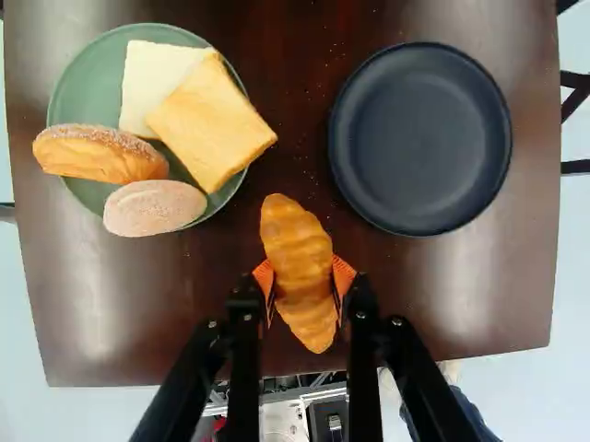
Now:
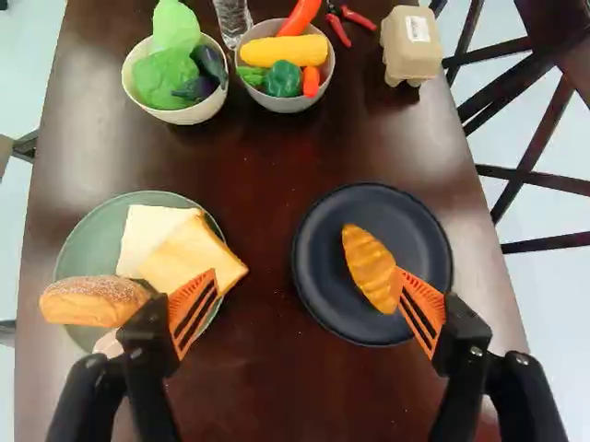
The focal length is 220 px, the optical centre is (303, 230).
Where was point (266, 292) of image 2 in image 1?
[295, 169]
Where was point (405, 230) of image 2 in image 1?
[465, 113]
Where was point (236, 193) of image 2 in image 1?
[262, 40]
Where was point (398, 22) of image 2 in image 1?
out of view
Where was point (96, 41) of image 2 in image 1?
out of view
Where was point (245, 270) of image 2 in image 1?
[272, 136]
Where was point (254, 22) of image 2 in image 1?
out of view
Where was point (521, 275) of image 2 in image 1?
hidden
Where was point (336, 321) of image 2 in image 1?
[371, 207]
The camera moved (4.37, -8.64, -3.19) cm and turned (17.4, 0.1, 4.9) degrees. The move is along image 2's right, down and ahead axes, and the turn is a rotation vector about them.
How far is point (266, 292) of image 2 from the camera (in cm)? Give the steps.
Same point in image 1: (295, 169)
Lens distortion: small
Without the rotation = (295, 169) rotated by (-17.4, -0.1, -4.9) degrees = (293, 238)
Shift in y = 238 - 292 = -54 px
Pixels from centre = 238 - 230 = 8 px
Depth = (focal length * move down - pixels from centre * move ahead) / shift = (220 * (-8.64) - 8 * (-3.19)) / (-54) = (-1900.8 - (-25.52)) / (-54) = -1875.28 / (-54) = 34.7 cm
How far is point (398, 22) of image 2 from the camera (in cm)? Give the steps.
Same point in image 1: out of view, so can't triangulate
Depth ≈ 38.6 cm
